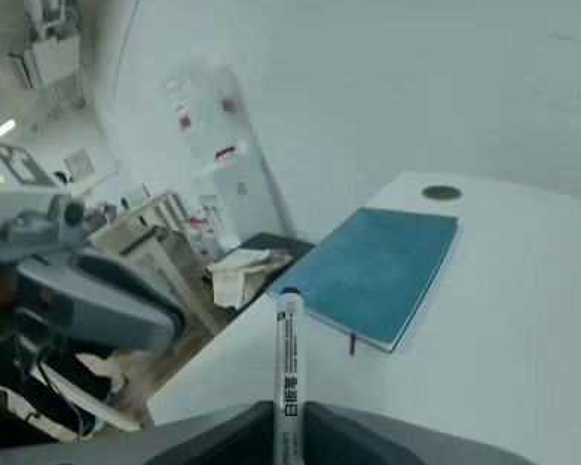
The picture puts pixel (320, 384) at a depth of 14.0cm.
The depth at pixel (91, 271) is 13.8cm.
Comparing how far pixel (338, 351) and the marker pen at (287, 400) are from the camera, the farther is pixel (338, 351).
In terms of distance to the camera, between pixel (440, 118) and pixel (272, 94) the larger belongs to pixel (272, 94).
